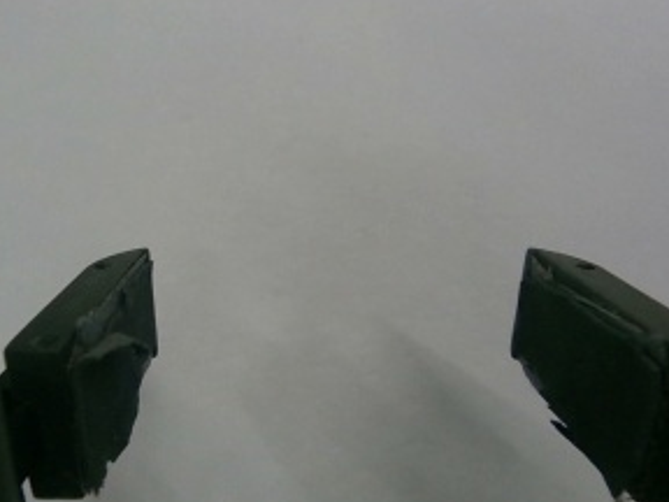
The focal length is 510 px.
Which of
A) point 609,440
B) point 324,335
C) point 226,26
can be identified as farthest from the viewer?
point 226,26

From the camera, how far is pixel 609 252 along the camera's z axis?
0.152 meters

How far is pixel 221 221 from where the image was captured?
151mm

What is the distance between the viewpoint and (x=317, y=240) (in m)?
0.149

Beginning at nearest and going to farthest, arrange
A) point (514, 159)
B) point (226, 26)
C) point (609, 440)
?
1. point (609, 440)
2. point (514, 159)
3. point (226, 26)

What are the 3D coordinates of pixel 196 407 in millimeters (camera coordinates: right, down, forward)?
(-34, 39, 122)

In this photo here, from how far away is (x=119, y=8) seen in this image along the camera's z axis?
0.688 ft

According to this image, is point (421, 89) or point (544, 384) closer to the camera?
point (544, 384)

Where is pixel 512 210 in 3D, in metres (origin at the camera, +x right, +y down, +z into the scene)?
(0.053, -0.012, 0.158)

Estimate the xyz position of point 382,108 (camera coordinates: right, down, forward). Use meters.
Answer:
(0.016, -0.050, 0.180)

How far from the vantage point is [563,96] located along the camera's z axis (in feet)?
0.608

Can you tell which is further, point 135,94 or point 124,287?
point 135,94

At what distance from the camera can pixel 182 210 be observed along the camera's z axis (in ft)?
0.501

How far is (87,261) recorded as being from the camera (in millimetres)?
142

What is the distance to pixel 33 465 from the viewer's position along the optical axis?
6.4cm

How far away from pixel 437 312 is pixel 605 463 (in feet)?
0.209

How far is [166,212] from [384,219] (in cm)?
6.7

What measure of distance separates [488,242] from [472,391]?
4.5 cm

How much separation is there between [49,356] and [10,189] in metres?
0.122

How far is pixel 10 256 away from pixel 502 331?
0.467 feet

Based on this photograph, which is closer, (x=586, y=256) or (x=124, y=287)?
(x=124, y=287)

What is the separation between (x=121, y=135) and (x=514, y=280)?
0.441 ft

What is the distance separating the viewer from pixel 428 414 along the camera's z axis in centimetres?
12.5
